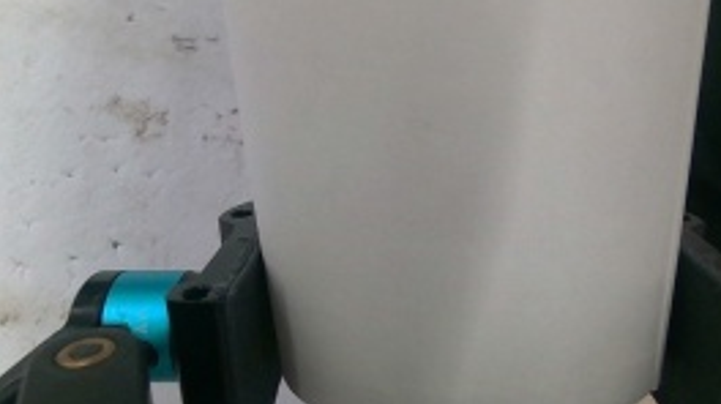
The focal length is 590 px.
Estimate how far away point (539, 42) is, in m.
0.061
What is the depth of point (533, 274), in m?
0.069
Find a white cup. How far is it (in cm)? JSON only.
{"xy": [468, 39], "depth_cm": 6.0}
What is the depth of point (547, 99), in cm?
6.3
